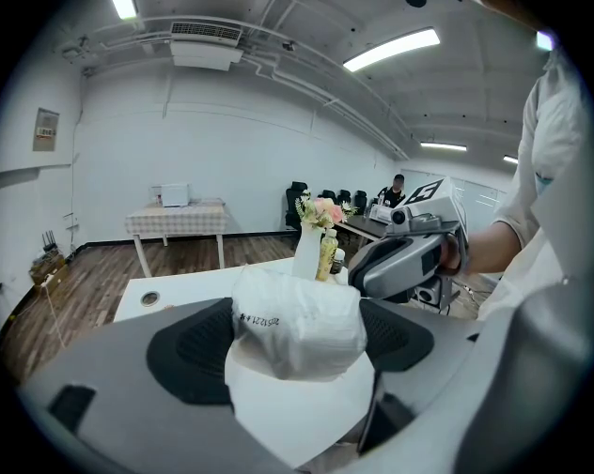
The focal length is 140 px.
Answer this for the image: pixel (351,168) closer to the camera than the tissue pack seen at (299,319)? No.
